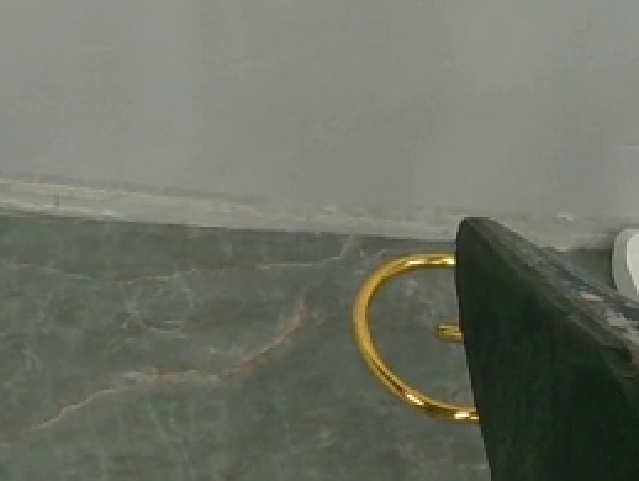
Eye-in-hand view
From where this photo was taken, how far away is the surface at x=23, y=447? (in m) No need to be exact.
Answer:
0.54 m
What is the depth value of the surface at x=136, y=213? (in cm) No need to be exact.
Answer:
65 cm
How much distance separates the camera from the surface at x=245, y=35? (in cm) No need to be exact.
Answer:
54 cm
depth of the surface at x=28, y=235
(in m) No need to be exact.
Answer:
0.63 m
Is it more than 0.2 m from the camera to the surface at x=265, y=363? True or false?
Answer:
True
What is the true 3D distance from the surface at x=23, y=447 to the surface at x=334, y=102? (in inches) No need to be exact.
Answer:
11 in
